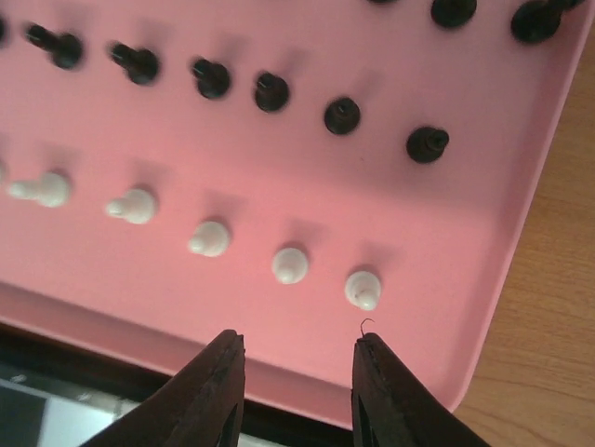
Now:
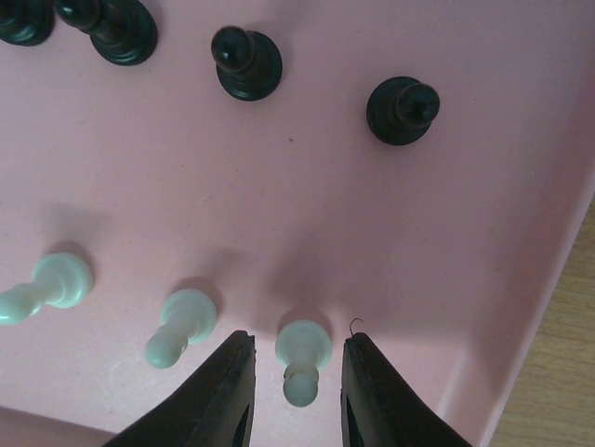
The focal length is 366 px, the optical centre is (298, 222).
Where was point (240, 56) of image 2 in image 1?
[348, 111]
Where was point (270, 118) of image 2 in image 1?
[350, 146]
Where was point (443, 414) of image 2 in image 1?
[450, 338]
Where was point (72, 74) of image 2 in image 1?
[238, 116]
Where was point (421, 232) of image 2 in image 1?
[436, 216]
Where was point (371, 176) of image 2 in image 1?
[407, 181]
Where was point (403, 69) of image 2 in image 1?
[426, 122]
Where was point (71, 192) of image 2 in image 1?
[225, 183]
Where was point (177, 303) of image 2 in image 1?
[285, 253]
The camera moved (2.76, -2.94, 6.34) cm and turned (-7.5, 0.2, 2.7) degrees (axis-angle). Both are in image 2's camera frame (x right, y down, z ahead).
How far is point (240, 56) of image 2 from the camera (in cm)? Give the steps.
Match in image 1: (348, 111)
Lens distortion: small
Corrected for the turn = (348, 111) rotated by (7.5, -0.2, -2.7) degrees = (342, 54)
Shift in x = 342 - 240 = 102 px
Pixels from centre = 342 - 298 = 44 px
Depth = (focal length * move right - pixels from centre * move ahead) / shift = (366 * 2.76 - 44 * 6.34) / 102 = (1010.16 - 278.96) / 102 = 731.2 / 102 = 7.2 cm
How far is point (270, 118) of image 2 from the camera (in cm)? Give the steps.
Match in image 1: (350, 146)
Lens distortion: small
Corrected for the turn = (350, 146) rotated by (7.5, -0.2, -2.7) degrees = (346, 92)
Shift in x = 346 - 270 = 76 px
Pixels from centre = 346 - 298 = 48 px
Depth = (focal length * move right - pixels from centre * move ahead) / shift = (366 * 2.76 - 48 * 6.34) / 76 = (1010.16 - 304.32) / 76 = 705.84 / 76 = 9.3 cm
